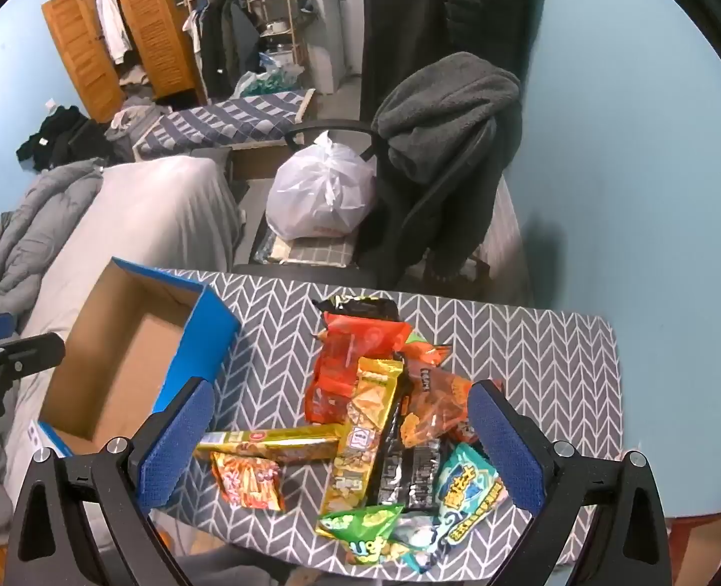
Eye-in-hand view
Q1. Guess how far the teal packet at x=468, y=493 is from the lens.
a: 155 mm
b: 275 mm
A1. b

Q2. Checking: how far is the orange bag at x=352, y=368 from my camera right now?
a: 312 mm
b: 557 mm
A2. a

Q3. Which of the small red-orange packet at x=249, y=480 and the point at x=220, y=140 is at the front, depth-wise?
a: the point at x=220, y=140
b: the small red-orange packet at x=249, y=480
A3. b

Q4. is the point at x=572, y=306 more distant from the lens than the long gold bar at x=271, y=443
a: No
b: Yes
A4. b

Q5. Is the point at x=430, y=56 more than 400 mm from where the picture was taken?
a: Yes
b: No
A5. a

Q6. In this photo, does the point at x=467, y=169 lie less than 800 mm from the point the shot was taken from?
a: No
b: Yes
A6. b

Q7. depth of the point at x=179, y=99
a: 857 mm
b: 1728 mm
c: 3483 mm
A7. b

